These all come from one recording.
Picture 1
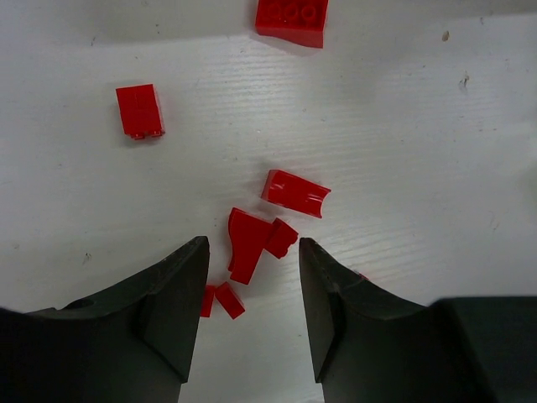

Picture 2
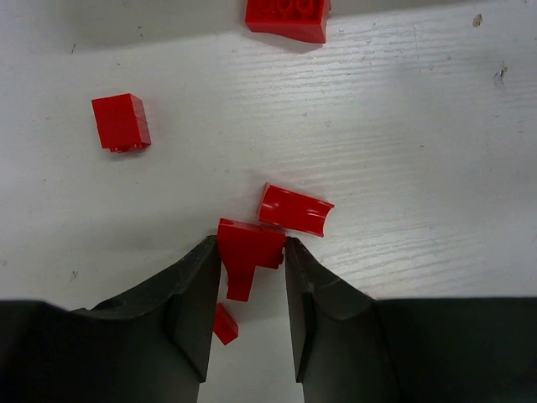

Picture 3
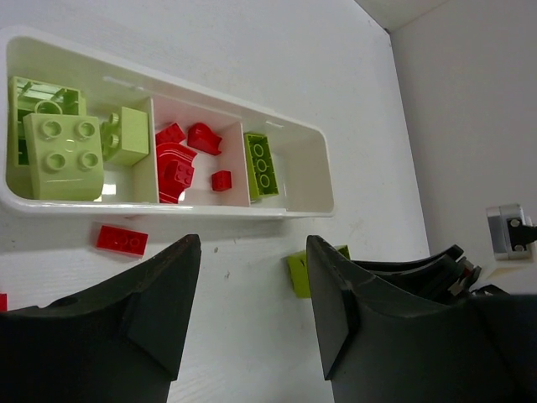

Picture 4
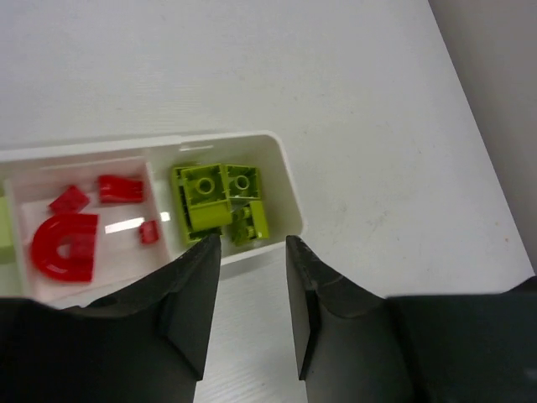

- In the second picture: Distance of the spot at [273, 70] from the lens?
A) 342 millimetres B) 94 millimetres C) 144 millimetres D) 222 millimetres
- C
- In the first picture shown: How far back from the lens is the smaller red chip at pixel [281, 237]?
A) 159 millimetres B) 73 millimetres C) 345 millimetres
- A
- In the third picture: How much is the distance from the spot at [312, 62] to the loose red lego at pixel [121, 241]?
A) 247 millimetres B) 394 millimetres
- B
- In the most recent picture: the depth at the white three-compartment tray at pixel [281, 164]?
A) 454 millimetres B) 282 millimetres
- B
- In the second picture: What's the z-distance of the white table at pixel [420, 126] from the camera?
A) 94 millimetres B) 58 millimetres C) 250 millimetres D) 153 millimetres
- D
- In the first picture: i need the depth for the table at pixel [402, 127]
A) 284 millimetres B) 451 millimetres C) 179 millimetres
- C
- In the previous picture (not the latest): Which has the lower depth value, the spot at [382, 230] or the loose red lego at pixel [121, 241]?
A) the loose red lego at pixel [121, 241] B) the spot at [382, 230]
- A
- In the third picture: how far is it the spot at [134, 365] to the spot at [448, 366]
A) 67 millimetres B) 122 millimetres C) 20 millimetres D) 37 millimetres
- A
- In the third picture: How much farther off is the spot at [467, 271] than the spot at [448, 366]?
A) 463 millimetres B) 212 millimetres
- B
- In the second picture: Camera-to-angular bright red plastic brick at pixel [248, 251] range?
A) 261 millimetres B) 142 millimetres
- B
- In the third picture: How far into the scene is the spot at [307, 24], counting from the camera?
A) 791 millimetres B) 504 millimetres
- B
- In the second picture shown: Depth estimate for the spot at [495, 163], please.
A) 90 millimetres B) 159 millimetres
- B
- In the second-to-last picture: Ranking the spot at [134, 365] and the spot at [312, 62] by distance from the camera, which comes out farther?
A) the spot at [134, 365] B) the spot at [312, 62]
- B
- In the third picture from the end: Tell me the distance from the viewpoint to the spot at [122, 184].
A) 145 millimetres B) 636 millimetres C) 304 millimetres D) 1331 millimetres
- A
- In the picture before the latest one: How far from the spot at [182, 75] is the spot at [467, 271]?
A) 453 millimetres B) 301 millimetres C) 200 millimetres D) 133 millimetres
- B
